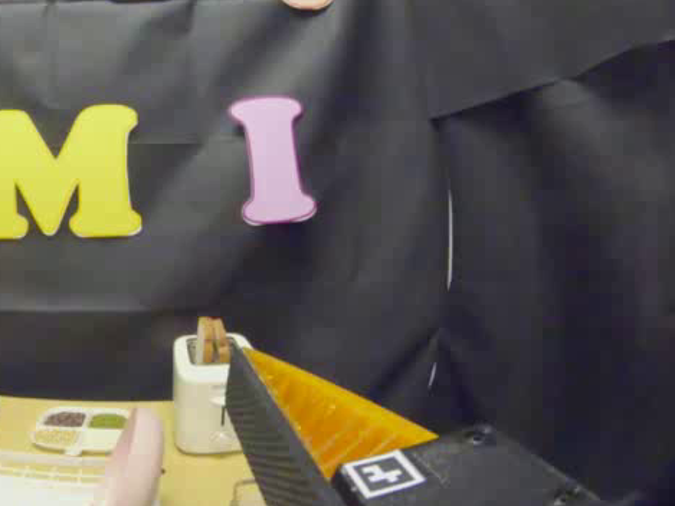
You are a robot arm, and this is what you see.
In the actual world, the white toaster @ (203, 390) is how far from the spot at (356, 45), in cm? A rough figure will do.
approx. 89 cm

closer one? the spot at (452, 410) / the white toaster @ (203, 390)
the white toaster @ (203, 390)

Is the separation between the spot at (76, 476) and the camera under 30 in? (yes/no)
yes

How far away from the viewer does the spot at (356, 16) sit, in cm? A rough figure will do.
approx. 100 cm

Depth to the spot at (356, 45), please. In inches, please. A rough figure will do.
approx. 39 in

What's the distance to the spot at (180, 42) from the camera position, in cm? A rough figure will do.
approx. 87 cm

